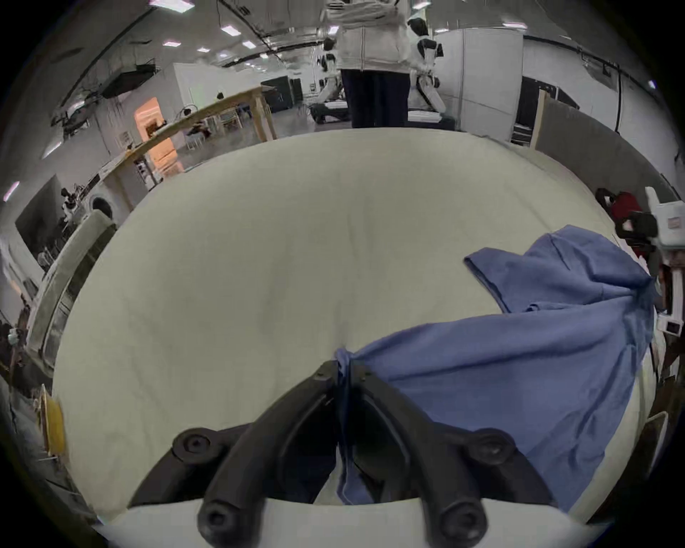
The surface at (184, 339) has a depth from the camera of 7 in.
The camera is separated from the surface at (469, 357) by 5 in.
Of the surface at (365, 242) and the surface at (350, 167), the one nearer the lens is the surface at (365, 242).
